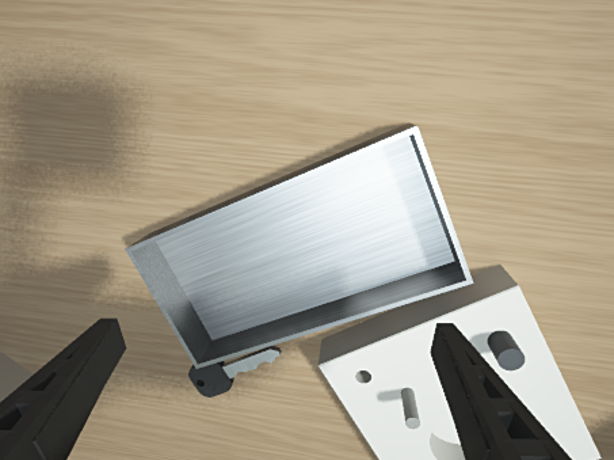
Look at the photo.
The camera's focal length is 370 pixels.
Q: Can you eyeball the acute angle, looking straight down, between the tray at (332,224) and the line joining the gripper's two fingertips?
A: 24 deg.
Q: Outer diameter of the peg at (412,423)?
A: 5 mm.
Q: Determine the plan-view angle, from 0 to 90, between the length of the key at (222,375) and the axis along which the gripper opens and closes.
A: 28 deg.
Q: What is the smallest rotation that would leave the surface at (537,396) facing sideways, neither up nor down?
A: 90 deg.
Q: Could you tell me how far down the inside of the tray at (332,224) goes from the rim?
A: 17 mm.
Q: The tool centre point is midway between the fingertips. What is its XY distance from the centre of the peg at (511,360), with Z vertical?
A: 80 mm.
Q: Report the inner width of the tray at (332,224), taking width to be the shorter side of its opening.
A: 56 mm.
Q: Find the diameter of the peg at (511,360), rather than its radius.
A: 9 mm.
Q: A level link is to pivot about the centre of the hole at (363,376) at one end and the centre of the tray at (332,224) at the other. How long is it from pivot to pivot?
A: 57 mm.
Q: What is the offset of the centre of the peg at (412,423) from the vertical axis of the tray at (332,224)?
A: 72 mm.
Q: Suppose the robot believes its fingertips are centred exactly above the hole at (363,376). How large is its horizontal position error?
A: 51 mm.
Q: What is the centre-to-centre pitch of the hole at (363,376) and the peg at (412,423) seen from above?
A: 19 mm.
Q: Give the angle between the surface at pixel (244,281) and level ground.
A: 0 deg.
